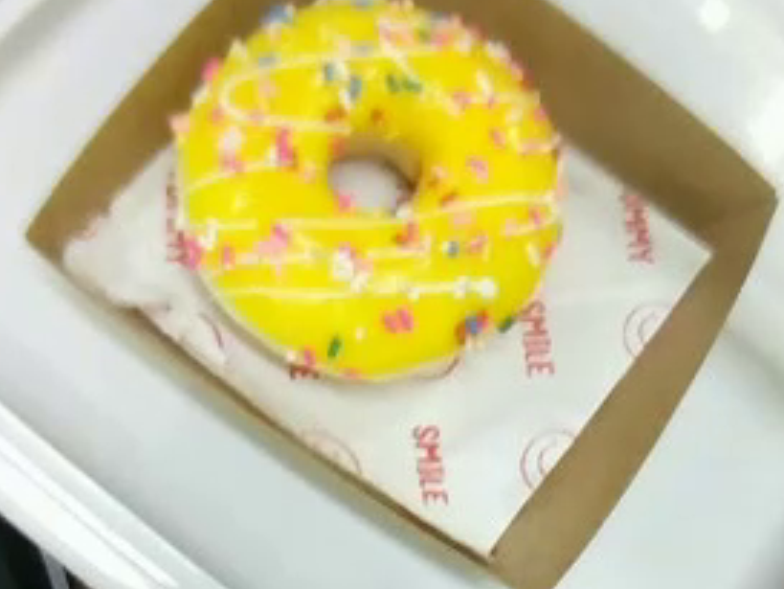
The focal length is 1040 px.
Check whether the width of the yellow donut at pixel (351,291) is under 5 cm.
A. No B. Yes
A
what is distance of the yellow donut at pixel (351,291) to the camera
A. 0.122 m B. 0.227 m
B
